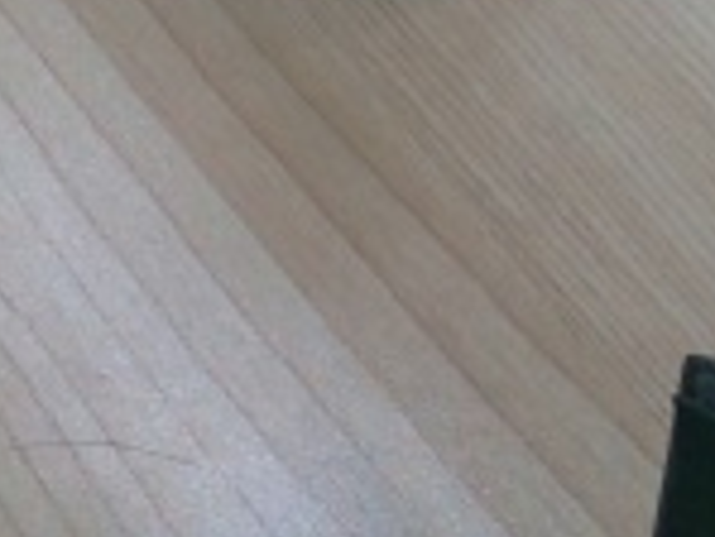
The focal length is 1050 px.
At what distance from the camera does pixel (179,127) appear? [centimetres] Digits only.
15.6
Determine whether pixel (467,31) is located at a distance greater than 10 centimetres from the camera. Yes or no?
yes
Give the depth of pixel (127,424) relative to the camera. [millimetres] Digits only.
130
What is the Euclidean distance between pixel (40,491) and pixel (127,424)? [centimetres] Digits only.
1.4
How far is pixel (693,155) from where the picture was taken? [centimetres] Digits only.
17.4
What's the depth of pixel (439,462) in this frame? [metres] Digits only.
0.137
